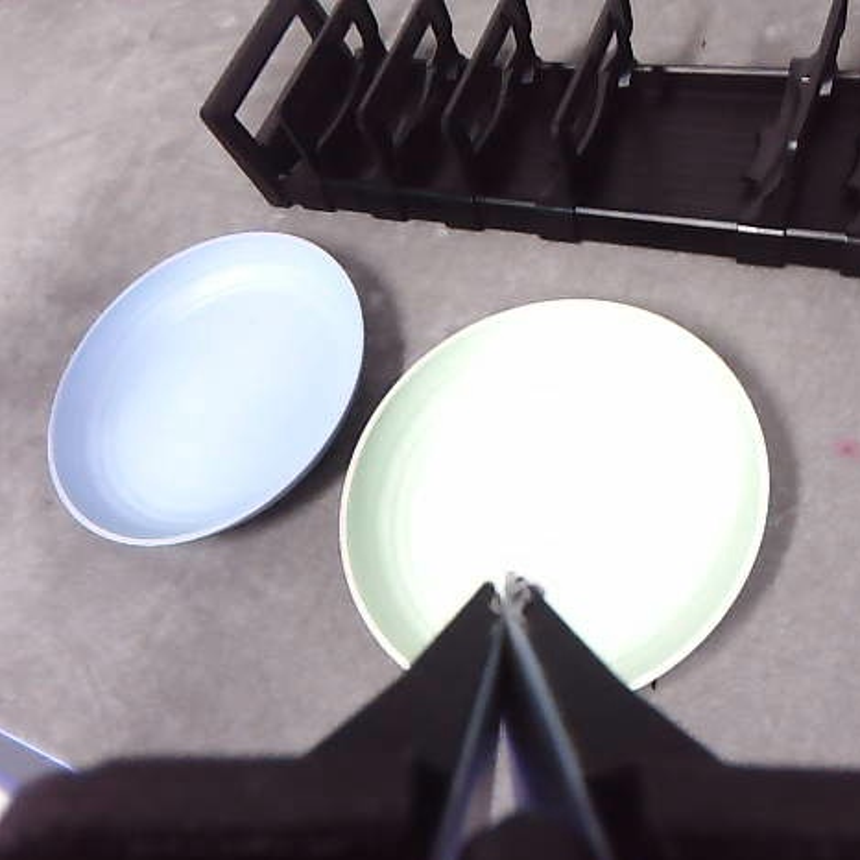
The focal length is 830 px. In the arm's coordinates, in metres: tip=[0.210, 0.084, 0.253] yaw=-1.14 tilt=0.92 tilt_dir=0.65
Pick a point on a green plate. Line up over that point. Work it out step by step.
Green plate: pixel (571, 447)
Going straight down, the gripper lands at: (680, 816)
Offset right in the picture ≈ -0.036 m
Offset up in the picture ≈ 0.166 m
Picture right, in the arm's axes = (cos(yaw), sin(yaw)) = (cos(-1.14), sin(-1.14)) = (0.418, -0.909)
Picture up, in the arm's axes = (-sin(yaw), cos(yaw)) = (0.909, 0.418)
Move = offset right × picture right + offset up × picture up = -0.036 × (0.418, -0.909) + 0.166 × (0.909, 0.418) = (0.136, 0.102) m
Target = tip + move = (0.210, 0.084) + (0.136, 0.102) = (0.346, 0.186) m
Distance to move = √(0.136² + 0.102²) = 0.170 m
Lined up already (within 0.02 m)? 0.170 ≥ 0.02, so no
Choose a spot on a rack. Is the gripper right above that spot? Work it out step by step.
Rack: pixel (818, 165)
Going straight down, the gripper lands at: (680, 816)
Offset right in the picture ≈ 0.101 m
Offset up in the picture ≈ 0.298 m
Picture right, in the arm's axes = (cos(yaw), sin(yaw)) = (cos(-1.14), sin(-1.14)) = (0.418, -0.909)
Picture up, in the arm's axes = (-sin(yaw), cos(yaw)) = (0.909, 0.418)
Move = offset right × picture right + offset up × picture up = 0.101 × (0.418, -0.909) + 0.298 × (0.909, 0.418) = (0.313, 0.033) m
Target = tip + move = (0.210, 0.084) + (0.313, 0.033) = (0.523, 0.117) m
Distance to move = √(0.313² + 0.033²) = 0.315 m
Lined up (within 0.02 m)? 0.315 ≥ 0.02, so no
